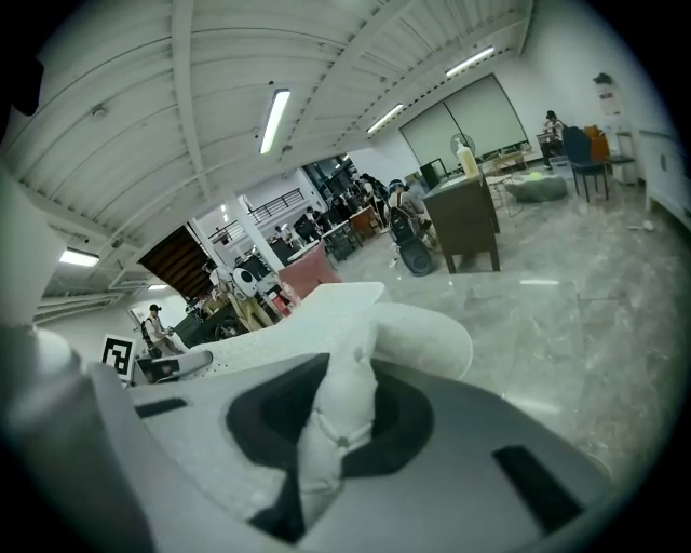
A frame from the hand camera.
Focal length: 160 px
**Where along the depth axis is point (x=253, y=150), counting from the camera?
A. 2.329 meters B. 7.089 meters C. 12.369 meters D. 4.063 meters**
A

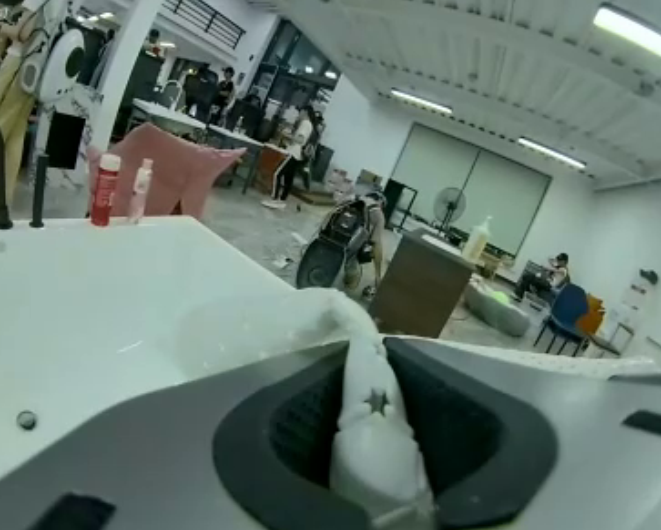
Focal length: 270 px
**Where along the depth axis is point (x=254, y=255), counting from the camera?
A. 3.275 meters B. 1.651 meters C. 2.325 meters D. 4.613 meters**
C

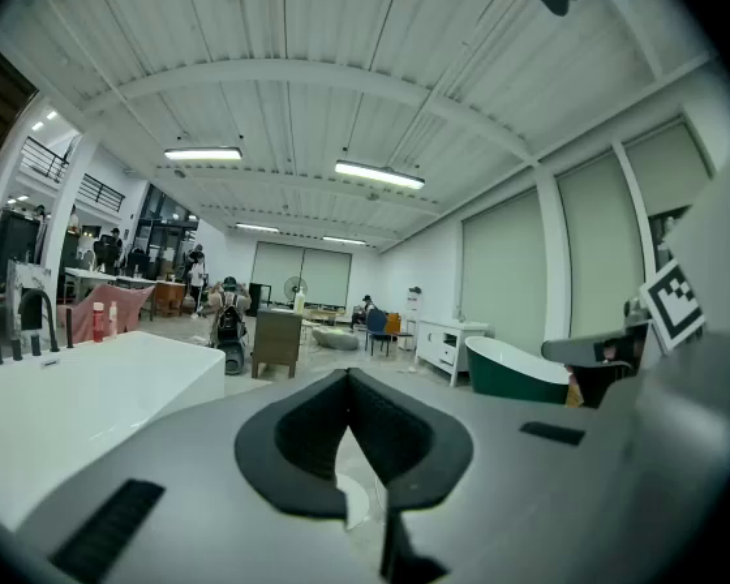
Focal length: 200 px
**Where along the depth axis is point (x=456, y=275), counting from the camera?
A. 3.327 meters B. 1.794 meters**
A

